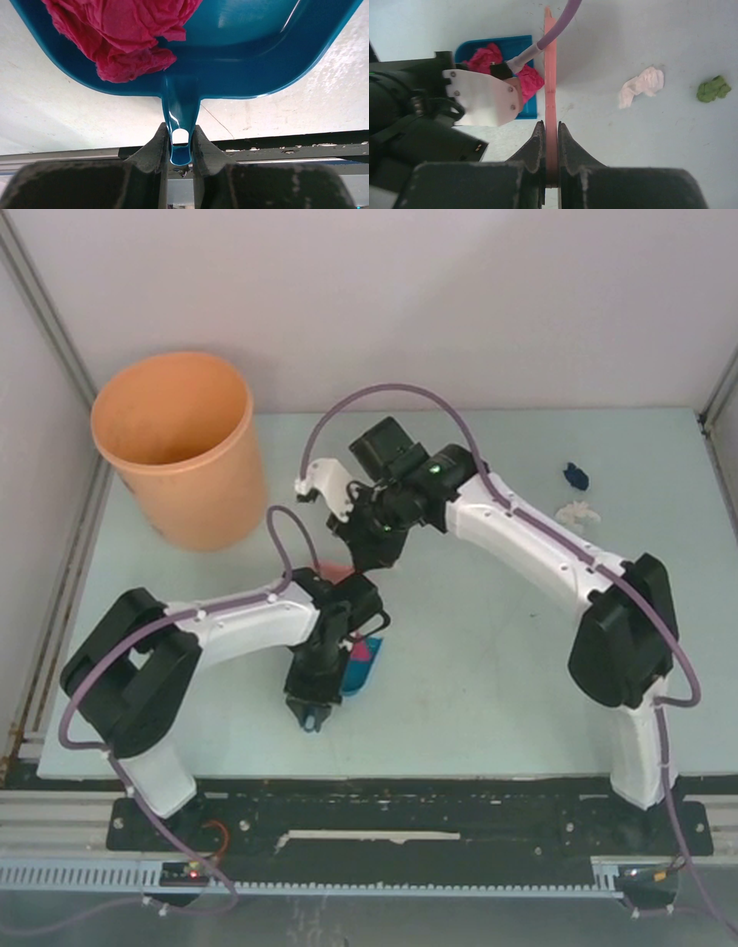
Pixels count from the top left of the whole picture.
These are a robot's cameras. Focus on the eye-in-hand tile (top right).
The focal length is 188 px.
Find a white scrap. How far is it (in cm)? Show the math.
Position in the image: (642, 85)
Endpoints: (619, 103), (663, 73)
Size in pixels = √((663 − 619)² + (103 − 73)²) = 53 px
Real size ≈ 7.9 cm
Distance = focal length × real size / size in pixels = 188 × 7.9 / 53 = 28.0 cm
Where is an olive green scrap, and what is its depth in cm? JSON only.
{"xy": [713, 89], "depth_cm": 26.9}
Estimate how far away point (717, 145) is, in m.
0.307
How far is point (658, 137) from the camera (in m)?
0.307
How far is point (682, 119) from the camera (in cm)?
29.9
